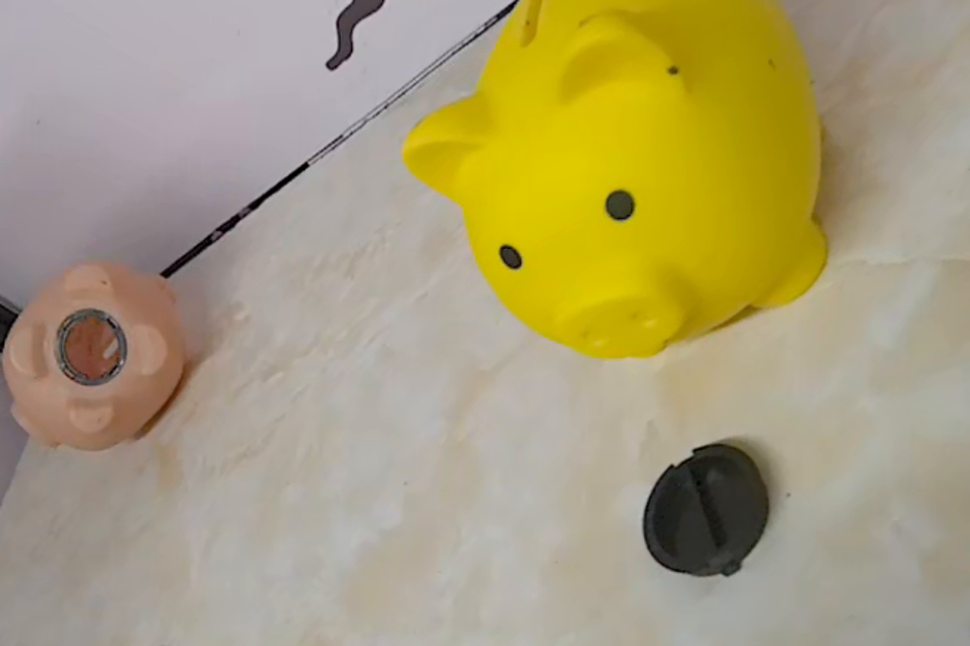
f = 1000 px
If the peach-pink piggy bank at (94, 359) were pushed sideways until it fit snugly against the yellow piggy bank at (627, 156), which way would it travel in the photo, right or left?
right
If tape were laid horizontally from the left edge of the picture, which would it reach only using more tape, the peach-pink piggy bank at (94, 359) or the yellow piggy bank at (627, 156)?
the yellow piggy bank
